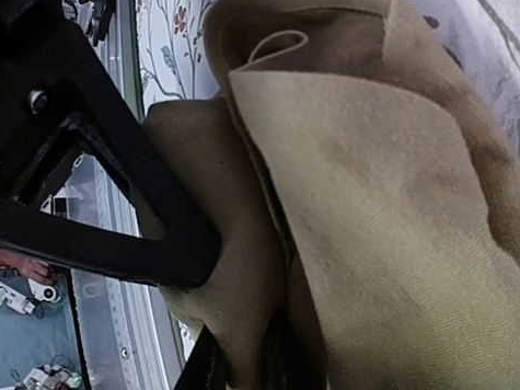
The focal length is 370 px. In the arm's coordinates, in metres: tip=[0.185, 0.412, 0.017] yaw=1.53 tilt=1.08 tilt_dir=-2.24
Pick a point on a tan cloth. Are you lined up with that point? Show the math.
Tan cloth: pixel (361, 183)
Where the gripper would land, going straight down: (287, 321)
Offset right in the image ≈ 0.046 m
Offset up in the image ≈ 0.042 m
Image right, in the arm's axes = (cos(yaw), sin(yaw)) = (cos(1.53), sin(1.53)) = (0.041, 0.999)
Image up, in the arm's axes = (-sin(yaw), cos(yaw)) = (-0.999, 0.041)
Move = offset right · image right + offset up · image up = 0.046 · (0.041, 0.999) + 0.042 · (-0.999, 0.041) = (-0.040, 0.048) m
New position = tip + move = (0.185, 0.412) + (-0.040, 0.048) = (0.145, 0.460) m
Distance to move = √((-0.040)² + 0.048²) = 0.062 m
Lined up (within 0.02 m)? 0.062 ≥ 0.02, so no
